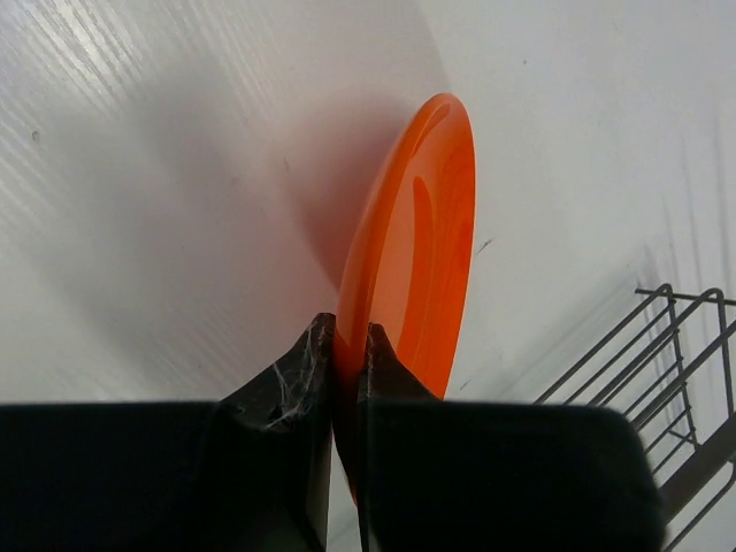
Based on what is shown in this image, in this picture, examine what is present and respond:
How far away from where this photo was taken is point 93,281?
167mm

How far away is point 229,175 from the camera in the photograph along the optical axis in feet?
0.58

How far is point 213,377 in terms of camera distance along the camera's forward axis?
0.20 m

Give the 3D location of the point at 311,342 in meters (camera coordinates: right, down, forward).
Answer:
(-0.015, 0.016, 0.120)

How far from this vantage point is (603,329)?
30.9 centimetres

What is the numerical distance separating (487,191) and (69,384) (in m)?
0.20

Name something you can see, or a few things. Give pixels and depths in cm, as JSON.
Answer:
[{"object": "orange plate", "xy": [420, 230], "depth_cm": 20.2}, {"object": "rack", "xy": [679, 345], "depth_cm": 35.5}]

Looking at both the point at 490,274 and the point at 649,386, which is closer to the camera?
the point at 490,274

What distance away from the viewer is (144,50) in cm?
15.2

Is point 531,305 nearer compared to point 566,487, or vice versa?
point 566,487

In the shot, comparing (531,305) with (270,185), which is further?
(531,305)

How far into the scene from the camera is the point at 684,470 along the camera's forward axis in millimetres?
189

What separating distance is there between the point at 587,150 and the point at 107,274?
0.813 feet

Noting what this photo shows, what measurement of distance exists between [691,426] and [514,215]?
0.31 m

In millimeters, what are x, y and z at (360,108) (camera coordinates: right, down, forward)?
(-3, -72, 190)

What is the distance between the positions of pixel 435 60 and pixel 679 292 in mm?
268

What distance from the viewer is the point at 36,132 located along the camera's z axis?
0.15m

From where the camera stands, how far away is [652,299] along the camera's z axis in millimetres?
320
